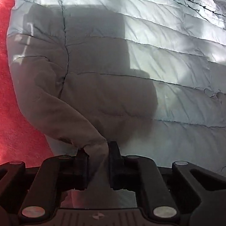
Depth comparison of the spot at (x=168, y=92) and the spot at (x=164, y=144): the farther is the spot at (x=168, y=92).
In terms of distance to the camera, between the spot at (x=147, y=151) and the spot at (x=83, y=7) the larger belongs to the spot at (x=83, y=7).
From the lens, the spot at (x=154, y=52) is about 226 millimetres away.
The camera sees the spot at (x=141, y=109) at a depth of 195 millimetres.
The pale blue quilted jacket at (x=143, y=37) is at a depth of 230 millimetres.
